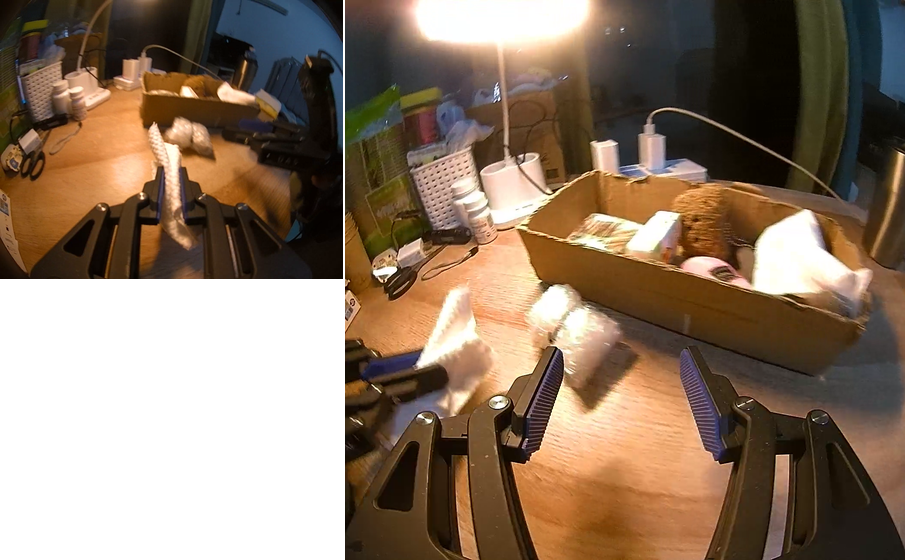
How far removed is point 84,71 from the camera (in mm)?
231

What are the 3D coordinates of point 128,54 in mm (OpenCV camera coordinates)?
(-236, -468, 600)

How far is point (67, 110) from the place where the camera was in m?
0.198

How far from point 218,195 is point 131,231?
0.137m

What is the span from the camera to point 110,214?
0.066 meters

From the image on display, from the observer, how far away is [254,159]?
218mm

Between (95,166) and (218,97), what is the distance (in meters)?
0.344

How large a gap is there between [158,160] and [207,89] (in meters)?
0.278

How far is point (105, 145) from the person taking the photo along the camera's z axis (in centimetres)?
18.4

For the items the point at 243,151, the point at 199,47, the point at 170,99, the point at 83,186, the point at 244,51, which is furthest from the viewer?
the point at 244,51

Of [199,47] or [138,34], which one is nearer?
[138,34]

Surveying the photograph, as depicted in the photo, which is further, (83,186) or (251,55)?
(251,55)

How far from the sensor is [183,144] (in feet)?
0.633

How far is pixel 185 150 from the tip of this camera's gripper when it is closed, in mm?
81

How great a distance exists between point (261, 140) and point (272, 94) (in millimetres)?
2203

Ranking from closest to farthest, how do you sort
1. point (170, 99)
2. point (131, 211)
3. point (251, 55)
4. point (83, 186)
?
point (131, 211)
point (83, 186)
point (170, 99)
point (251, 55)

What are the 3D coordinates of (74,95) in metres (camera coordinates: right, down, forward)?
(-0.168, -0.076, 0.176)

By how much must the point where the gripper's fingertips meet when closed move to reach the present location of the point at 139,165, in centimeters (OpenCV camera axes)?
(-4.2, 0.2, 4.1)

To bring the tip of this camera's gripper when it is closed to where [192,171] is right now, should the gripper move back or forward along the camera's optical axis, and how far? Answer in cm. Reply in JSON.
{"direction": "forward", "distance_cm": 4.9}

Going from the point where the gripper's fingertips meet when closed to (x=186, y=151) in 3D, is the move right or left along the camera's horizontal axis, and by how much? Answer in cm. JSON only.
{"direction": "right", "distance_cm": 2.6}

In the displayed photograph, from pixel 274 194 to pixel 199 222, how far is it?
0.637 feet

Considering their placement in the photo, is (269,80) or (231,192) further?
(269,80)

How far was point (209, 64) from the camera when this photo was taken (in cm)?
109.7

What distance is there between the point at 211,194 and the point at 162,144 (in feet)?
0.312

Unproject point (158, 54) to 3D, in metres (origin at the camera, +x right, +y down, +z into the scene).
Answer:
(-0.087, -0.579, 0.775)

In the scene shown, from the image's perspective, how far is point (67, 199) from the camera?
4.27 inches

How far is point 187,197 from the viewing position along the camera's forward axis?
0.078 metres
